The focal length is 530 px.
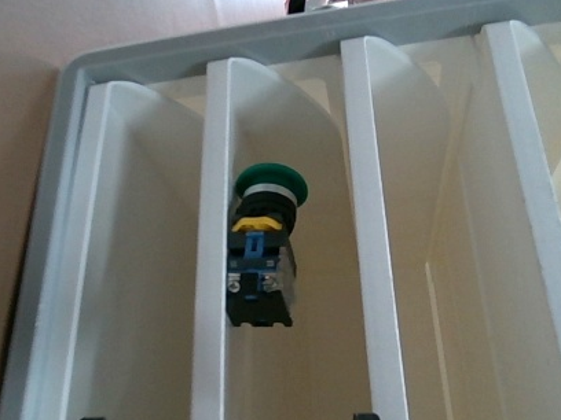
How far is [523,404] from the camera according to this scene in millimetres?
236

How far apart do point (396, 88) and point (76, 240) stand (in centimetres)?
18.0

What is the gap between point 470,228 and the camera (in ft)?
1.03

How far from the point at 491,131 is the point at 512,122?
24 mm

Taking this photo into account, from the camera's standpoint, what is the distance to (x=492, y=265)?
270 millimetres

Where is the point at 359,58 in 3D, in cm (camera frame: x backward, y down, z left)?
(-25.8, -7.2, -3.7)

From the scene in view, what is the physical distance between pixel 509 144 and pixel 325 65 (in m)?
0.10

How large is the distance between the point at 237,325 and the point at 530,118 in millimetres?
155

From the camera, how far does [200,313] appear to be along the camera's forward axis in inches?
8.58

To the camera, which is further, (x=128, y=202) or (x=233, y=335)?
(x=128, y=202)

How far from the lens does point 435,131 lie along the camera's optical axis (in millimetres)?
320

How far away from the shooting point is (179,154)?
12.41 inches

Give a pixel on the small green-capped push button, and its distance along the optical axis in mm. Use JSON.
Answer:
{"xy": [264, 258], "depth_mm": 232}

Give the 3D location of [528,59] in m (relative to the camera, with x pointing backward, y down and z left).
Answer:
(-0.264, -0.073, -0.120)

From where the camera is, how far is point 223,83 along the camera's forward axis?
26.6 centimetres

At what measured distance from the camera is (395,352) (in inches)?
7.66

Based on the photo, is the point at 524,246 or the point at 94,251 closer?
the point at 524,246

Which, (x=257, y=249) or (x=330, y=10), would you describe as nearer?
(x=257, y=249)
